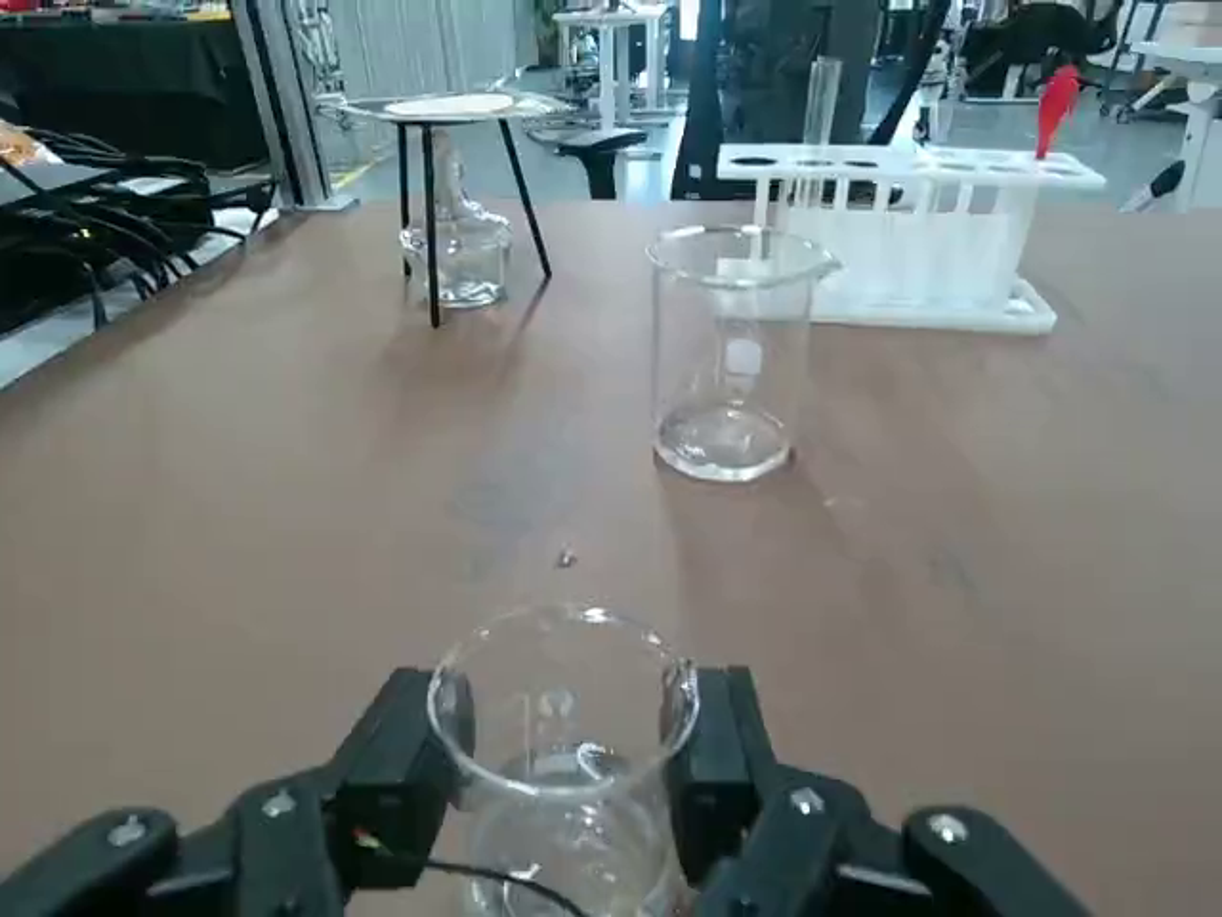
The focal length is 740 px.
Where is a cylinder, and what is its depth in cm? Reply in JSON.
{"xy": [732, 285], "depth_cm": 28.3}
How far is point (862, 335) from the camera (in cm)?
47.7
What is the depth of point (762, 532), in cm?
31.4
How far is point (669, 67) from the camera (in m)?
4.949
